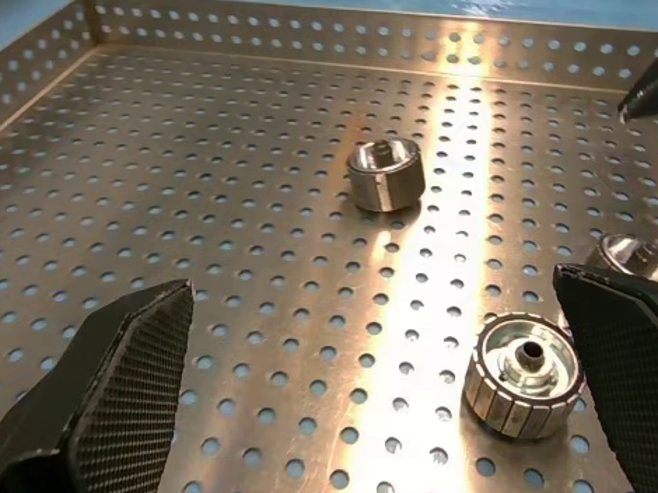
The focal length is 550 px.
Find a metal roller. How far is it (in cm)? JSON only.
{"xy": [524, 383], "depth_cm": 17.2}
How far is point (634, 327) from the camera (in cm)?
7.9
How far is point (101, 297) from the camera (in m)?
0.236
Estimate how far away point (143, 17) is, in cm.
40.0
